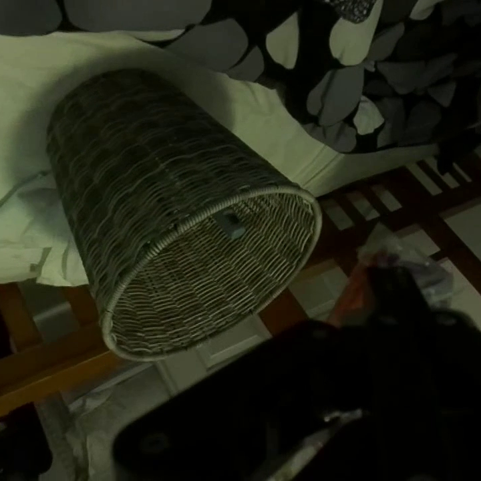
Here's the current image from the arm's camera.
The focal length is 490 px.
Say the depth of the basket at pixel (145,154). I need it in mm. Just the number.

474

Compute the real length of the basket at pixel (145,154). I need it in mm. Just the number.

336

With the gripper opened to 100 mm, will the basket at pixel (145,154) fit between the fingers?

no

